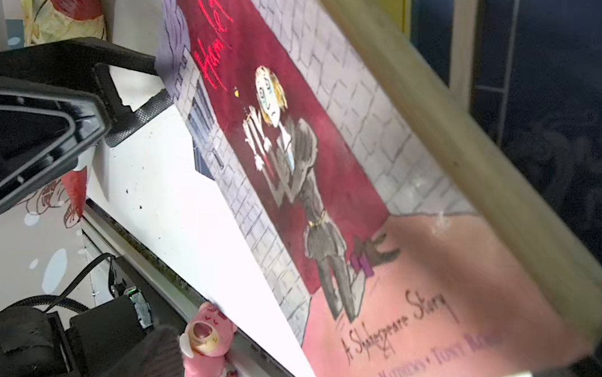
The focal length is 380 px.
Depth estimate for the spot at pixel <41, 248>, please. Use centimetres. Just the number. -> 67.0
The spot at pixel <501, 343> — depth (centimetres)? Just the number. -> 8.0
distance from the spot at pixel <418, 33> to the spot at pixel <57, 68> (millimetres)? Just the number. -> 230
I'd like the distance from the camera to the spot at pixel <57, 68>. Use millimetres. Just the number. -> 243
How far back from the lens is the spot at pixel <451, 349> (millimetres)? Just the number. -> 94
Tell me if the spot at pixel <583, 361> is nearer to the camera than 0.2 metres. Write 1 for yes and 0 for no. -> 1
